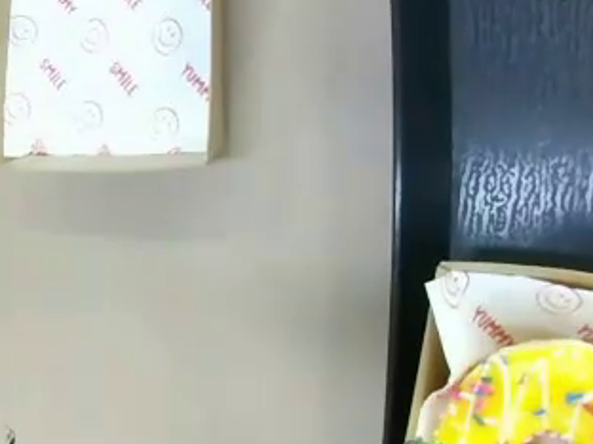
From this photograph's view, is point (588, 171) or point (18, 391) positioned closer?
point (588, 171)

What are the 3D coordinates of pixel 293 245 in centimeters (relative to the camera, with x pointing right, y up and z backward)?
(-0.1, -1.1, -31.7)

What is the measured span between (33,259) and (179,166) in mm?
115

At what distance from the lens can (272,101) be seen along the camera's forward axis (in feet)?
1.027

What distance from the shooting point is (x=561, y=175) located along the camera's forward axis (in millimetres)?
264

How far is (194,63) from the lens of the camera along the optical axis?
323 mm

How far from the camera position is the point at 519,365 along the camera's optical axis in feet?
0.802

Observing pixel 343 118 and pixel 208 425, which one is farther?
pixel 208 425

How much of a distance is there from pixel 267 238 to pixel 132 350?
0.334ft

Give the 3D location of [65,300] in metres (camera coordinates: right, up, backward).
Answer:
(-0.129, -0.044, -0.369)

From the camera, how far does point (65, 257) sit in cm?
36.6

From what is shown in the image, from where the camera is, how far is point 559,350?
9.46 inches

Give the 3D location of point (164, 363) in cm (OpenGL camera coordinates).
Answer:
(-6.8, -7.4, -34.9)

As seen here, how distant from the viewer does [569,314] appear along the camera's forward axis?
0.793 ft

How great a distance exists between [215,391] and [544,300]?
174mm

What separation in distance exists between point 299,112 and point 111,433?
20.7 cm

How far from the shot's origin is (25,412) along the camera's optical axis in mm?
391

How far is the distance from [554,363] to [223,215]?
16.6 centimetres

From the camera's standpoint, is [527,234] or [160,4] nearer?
[527,234]

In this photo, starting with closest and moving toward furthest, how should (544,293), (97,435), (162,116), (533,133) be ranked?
(544,293)
(533,133)
(162,116)
(97,435)

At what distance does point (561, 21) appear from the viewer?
0.847 ft

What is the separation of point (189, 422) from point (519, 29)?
249 mm

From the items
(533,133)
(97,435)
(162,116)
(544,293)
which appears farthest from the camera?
(97,435)
